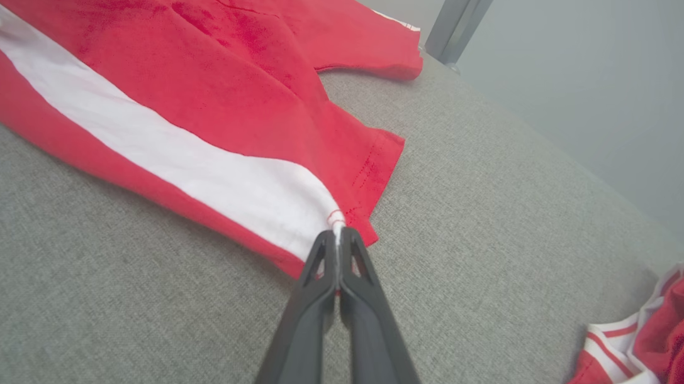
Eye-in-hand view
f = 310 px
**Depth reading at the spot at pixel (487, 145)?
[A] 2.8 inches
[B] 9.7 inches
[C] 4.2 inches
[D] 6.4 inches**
[B]

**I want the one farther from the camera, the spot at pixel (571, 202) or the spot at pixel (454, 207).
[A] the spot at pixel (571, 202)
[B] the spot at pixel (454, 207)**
[A]

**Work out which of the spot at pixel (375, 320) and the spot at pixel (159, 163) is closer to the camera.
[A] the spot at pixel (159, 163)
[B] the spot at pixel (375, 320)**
[B]

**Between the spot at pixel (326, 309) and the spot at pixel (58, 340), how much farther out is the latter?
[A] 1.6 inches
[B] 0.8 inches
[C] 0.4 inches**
[A]

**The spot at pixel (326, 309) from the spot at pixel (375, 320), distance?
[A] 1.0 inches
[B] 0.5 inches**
[B]

